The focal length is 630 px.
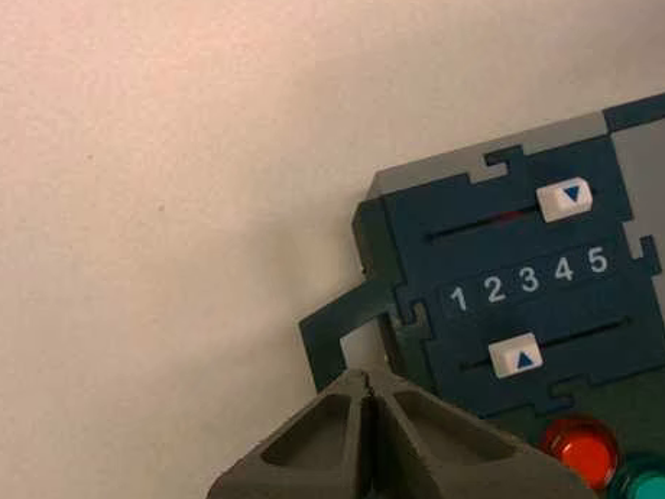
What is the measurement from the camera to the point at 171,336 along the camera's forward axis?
0.341m

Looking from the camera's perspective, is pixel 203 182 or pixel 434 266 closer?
pixel 434 266

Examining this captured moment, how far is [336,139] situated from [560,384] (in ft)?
0.576

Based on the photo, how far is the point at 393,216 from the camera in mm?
260

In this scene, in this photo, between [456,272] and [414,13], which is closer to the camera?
[456,272]

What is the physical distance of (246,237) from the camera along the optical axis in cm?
34.5

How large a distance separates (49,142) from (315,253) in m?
0.160

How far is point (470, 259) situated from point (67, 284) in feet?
0.722

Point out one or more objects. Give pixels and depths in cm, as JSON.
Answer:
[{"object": "top slider", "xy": [565, 197], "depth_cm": 24.6}]

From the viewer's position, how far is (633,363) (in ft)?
0.841

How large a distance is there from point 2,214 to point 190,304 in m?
0.116

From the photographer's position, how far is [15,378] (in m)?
0.338

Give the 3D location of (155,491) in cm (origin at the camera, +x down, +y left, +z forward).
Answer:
(13.2, 9.7, 33.4)

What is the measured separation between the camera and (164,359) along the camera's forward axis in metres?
0.340

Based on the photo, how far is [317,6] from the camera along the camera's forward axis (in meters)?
0.356

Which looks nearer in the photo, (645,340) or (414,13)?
(645,340)

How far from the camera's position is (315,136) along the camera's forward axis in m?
0.350

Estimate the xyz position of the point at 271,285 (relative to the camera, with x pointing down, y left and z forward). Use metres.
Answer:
(0.020, 0.034, 0.343)
